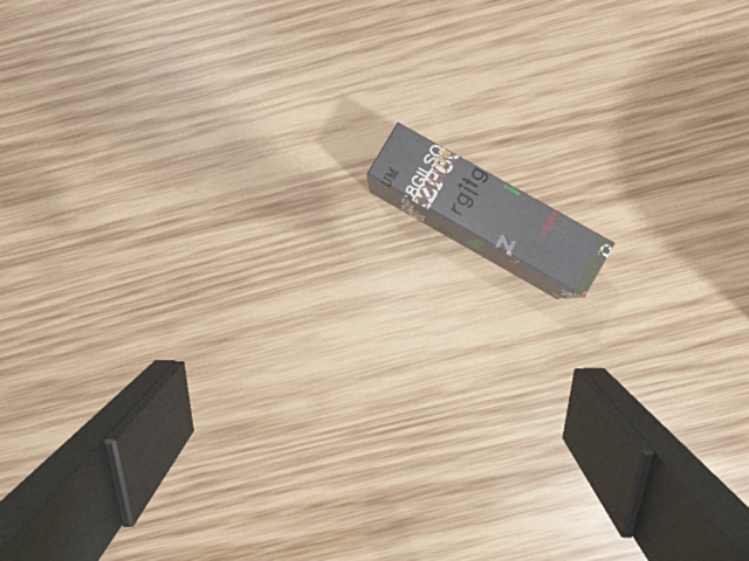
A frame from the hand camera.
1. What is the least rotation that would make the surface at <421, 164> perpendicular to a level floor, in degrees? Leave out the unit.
90
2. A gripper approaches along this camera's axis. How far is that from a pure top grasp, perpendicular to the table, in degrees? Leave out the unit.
4
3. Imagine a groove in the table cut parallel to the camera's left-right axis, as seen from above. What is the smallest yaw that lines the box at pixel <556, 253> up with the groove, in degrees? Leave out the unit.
30
